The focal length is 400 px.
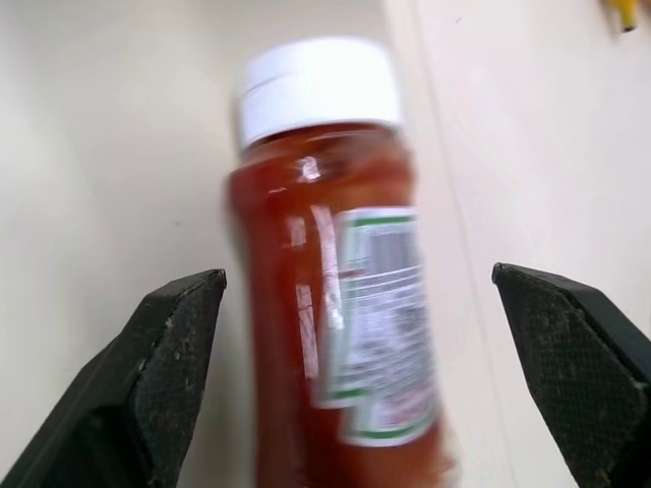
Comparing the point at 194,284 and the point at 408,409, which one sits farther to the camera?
the point at 408,409

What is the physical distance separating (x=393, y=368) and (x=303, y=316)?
27mm

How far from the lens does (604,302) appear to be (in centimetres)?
7.1

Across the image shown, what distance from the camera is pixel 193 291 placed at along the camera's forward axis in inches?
3.22

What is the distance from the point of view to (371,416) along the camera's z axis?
104mm

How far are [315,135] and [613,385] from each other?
83 millimetres

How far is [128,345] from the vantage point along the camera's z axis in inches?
2.56

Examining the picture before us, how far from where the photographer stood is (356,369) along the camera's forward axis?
0.103 m

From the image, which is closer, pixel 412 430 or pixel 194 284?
pixel 194 284

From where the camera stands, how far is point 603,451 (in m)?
0.064

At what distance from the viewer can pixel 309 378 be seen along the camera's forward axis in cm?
10.4

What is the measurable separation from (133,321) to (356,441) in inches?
2.58

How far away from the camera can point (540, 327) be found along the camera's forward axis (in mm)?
81

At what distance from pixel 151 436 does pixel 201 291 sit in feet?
0.101

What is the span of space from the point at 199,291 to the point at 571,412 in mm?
75

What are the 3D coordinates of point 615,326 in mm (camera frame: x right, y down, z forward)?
(49, 14, 65)

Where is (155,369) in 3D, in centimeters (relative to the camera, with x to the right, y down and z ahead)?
(-2.7, 2.0, 6.4)

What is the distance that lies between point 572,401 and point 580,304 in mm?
17

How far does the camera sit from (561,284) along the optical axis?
79 millimetres

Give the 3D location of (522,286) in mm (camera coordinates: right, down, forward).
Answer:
(44, 9, 88)
